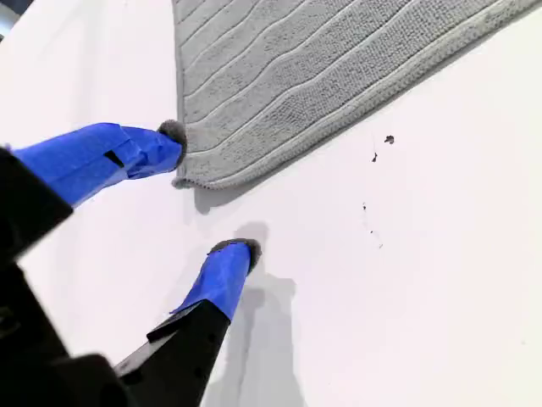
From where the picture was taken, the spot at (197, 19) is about 25 centimeters away.
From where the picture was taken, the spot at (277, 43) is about 20 centimeters away.
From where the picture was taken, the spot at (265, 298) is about 16 centimeters away.
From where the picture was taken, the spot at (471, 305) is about 12 centimeters away.
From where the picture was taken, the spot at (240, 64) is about 21 centimeters away.
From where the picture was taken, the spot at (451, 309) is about 12 centimeters away.
